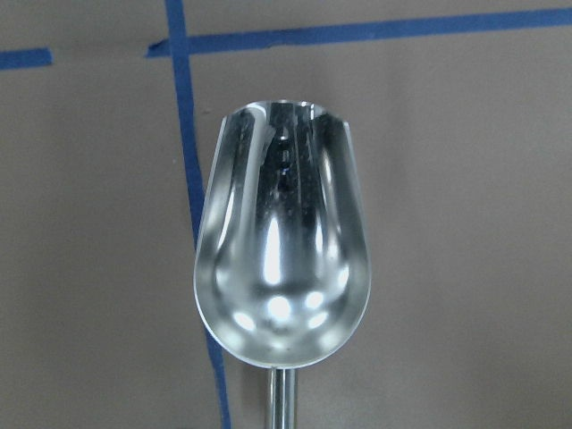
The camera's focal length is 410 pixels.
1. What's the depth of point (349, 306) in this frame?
24.0cm
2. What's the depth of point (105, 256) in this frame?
26.0cm
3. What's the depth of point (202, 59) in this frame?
24.2cm
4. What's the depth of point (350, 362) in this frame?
28.7cm
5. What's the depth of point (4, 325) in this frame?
26.3cm
